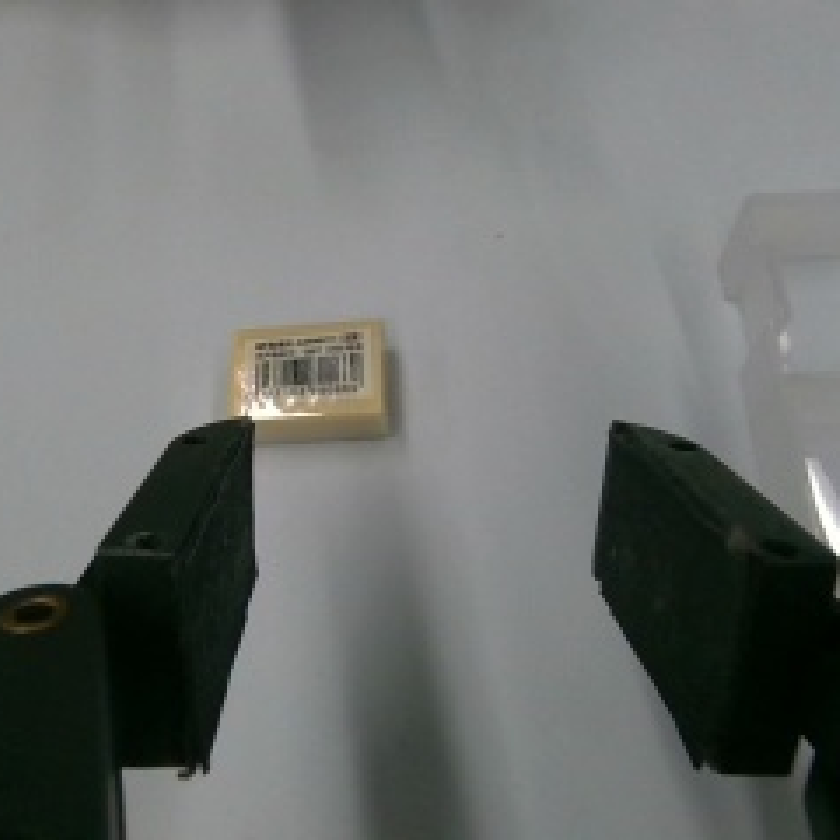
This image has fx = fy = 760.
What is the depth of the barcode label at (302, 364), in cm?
16.3
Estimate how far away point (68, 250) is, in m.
0.20
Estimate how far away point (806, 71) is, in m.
0.20
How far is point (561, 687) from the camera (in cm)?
13.7
